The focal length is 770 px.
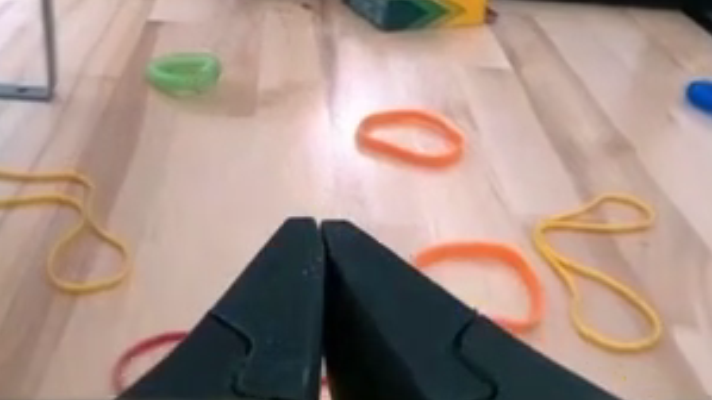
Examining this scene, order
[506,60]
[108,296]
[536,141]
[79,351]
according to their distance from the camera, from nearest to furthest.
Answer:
[79,351], [108,296], [536,141], [506,60]

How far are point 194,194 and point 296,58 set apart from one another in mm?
191

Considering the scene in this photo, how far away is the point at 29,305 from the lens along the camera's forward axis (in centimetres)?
31.1

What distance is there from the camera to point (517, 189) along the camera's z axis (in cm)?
43.8

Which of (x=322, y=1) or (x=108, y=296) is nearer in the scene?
(x=108, y=296)

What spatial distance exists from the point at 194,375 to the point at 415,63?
20.36 inches

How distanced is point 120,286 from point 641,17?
0.556m

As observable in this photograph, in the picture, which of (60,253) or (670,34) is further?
(670,34)

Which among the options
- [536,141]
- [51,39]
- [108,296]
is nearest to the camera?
[108,296]

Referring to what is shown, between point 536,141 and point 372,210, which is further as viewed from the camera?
point 536,141

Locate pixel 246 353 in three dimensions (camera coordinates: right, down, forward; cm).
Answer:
(-1.0, 1.3, 6.8)

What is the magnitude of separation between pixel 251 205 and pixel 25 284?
11.8 cm

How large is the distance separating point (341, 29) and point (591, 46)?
201 millimetres

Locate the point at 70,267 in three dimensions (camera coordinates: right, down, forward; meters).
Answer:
(-0.127, 0.030, 0.332)

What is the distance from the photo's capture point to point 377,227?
1.278ft

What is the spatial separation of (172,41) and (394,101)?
17.3cm

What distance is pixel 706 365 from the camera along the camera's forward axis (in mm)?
339

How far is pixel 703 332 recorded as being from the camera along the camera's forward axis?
0.358m

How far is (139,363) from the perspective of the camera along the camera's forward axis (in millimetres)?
294

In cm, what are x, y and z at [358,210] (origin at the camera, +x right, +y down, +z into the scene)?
(0.0, 0.5, 40.0)

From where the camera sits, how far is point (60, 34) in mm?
544

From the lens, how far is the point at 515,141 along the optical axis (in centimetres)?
48.3

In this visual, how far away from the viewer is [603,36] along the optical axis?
0.656 metres
